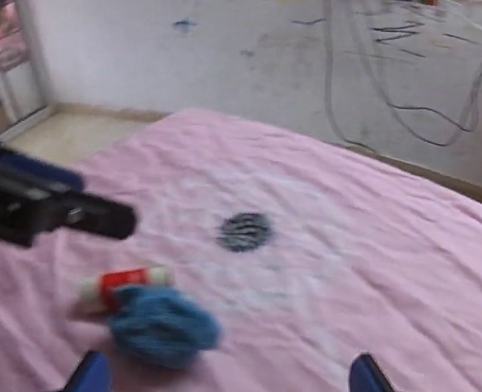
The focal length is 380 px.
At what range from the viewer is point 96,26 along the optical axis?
226.5 cm

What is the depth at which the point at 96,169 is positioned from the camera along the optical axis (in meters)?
0.360

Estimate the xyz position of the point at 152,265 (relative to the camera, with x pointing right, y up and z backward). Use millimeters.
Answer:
(-57, -44, -240)

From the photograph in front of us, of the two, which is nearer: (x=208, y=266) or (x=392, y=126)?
(x=208, y=266)

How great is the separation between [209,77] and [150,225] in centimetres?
184.6

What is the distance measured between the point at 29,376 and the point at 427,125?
159.6cm

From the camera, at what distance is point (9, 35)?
8.882ft

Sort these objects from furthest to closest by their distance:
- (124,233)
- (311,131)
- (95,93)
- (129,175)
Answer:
1. (95,93)
2. (311,131)
3. (129,175)
4. (124,233)

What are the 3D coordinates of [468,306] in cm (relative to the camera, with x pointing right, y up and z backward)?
(13.4, -5.8, -18.8)

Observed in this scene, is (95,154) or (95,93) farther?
(95,93)

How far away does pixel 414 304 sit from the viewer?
0.638 ft

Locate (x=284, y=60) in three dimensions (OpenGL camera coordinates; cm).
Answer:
(20.1, 63.4, -169.6)

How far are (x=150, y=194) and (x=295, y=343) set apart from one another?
18.1cm

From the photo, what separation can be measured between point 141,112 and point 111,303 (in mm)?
2407

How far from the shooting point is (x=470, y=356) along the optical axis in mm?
161

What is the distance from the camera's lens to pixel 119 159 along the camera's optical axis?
1.223 feet

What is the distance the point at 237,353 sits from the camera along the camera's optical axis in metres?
0.181

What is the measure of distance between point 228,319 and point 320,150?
197 millimetres

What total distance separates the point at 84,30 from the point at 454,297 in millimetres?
2764

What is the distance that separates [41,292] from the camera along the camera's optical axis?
0.225 metres

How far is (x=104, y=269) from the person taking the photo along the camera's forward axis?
0.240m

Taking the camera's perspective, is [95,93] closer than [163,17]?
No

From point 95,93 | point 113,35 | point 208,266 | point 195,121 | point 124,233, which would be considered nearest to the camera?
point 124,233
